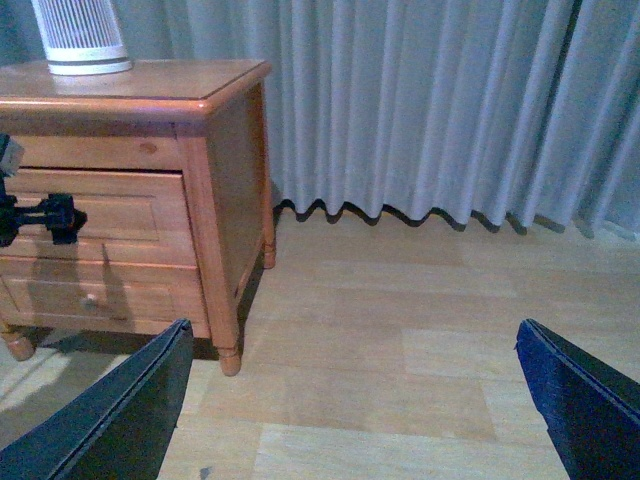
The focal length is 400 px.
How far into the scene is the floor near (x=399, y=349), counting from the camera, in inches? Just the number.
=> 32.0
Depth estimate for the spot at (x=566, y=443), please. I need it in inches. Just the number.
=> 3.3
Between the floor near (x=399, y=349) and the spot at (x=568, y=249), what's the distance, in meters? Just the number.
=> 0.695
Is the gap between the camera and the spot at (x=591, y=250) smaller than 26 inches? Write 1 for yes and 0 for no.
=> 0
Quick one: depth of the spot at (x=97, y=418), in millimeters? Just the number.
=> 67
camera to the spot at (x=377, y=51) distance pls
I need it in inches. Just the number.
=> 38.2
